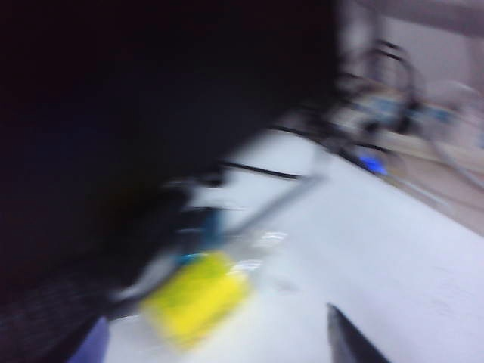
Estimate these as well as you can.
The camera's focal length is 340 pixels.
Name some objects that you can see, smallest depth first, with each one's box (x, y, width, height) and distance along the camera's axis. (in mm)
- black monitor: [0, 0, 337, 303]; 290 mm
- yellow sponge: [141, 252, 109, 97]; 318 mm
- white power strip: [334, 94, 150, 78]; 487 mm
- black cable: [363, 40, 61, 96]; 531 mm

